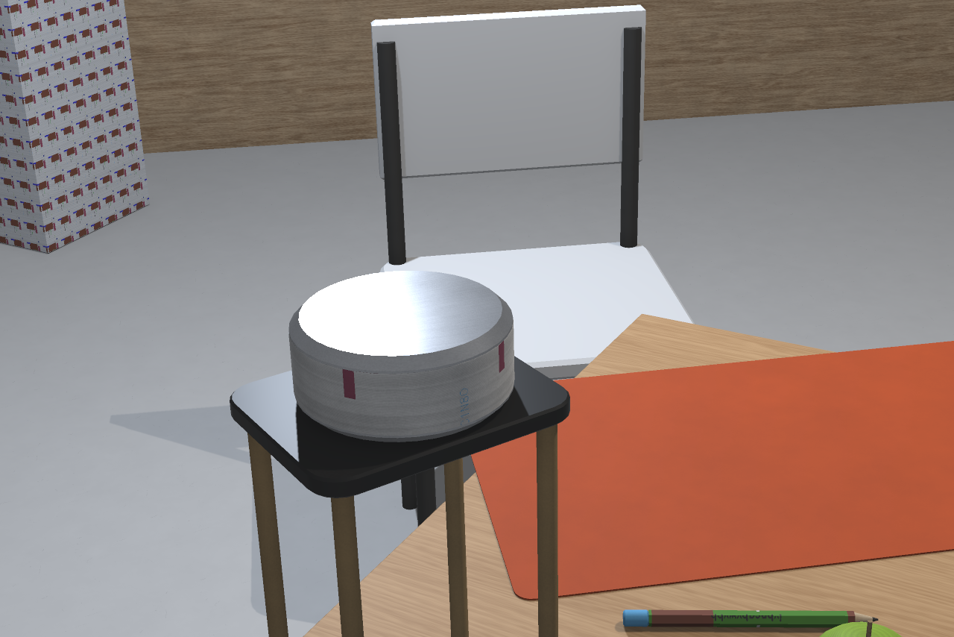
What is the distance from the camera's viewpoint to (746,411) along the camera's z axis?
1089mm

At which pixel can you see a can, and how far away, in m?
(402, 355), 0.524 m

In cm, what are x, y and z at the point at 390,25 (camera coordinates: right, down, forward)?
(-12.9, -43.9, 221.9)

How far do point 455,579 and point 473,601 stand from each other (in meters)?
0.224

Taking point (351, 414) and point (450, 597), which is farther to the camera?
point (450, 597)

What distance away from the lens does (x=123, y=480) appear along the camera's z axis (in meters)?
2.676

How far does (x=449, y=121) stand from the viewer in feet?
7.524

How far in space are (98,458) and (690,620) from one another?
2073 mm

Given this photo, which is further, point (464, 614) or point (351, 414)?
point (464, 614)

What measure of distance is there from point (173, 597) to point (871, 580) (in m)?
1.645

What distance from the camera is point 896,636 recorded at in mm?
757

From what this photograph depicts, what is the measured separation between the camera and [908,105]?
4607mm

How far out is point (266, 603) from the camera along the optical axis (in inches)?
24.28

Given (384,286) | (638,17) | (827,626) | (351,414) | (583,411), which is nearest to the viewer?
(351,414)

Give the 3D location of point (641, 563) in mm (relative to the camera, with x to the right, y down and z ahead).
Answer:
(102, 152, 916)

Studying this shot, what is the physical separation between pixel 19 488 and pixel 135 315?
2.428ft

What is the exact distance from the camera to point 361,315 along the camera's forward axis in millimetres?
556

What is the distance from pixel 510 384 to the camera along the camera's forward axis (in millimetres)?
559
